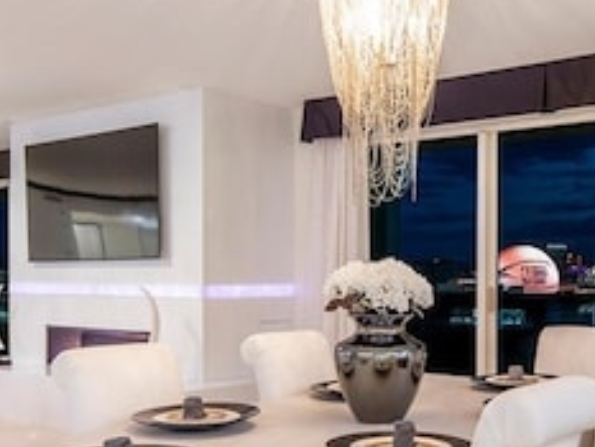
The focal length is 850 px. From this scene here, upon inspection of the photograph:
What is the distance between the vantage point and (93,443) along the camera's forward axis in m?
2.53

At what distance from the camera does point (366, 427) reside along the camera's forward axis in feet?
7.91

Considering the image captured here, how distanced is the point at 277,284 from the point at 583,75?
8.68ft

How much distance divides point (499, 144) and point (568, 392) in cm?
406

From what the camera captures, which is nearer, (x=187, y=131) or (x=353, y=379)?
(x=353, y=379)

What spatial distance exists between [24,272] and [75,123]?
4.32 ft

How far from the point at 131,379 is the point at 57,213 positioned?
4273mm

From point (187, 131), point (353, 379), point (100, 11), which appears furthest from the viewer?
point (187, 131)

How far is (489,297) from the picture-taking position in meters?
5.49

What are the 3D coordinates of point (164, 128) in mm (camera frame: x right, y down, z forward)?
(-892, -621, 6227)

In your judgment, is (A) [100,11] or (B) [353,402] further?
(A) [100,11]

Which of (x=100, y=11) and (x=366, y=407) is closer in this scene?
(x=366, y=407)

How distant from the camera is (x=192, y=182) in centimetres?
598

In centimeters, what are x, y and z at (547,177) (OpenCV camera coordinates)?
(165, -29, 549)

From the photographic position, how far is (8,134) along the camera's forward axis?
7852 mm

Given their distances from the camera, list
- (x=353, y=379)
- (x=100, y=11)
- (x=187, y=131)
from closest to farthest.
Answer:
(x=353, y=379), (x=100, y=11), (x=187, y=131)

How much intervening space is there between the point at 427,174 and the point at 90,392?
153 inches

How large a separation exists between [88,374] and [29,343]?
4708mm

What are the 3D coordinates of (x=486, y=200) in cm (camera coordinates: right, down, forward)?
(126, -14, 555)

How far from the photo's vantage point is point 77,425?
108 inches

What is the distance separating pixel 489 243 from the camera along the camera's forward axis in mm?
5550

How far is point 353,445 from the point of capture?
1.99 meters

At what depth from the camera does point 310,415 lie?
264 centimetres
